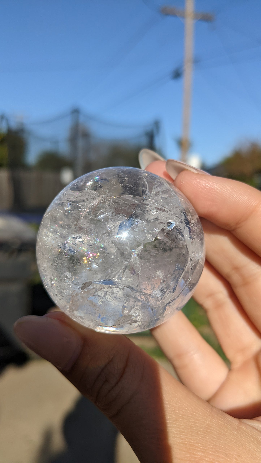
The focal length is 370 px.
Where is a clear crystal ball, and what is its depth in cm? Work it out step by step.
Position in the image: (120, 250)
Edges: (38, 254), (204, 245)
Size in the image = sqrt((204 - 38)^2 + (254 - 245)^2) = 166 px
Actual size: about 5.8 cm
Distance = focal length * actual size / size in the image = 370 * 5.8 / 166 = 12.9 cm
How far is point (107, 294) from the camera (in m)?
0.124
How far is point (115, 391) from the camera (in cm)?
13.2
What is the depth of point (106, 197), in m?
0.131
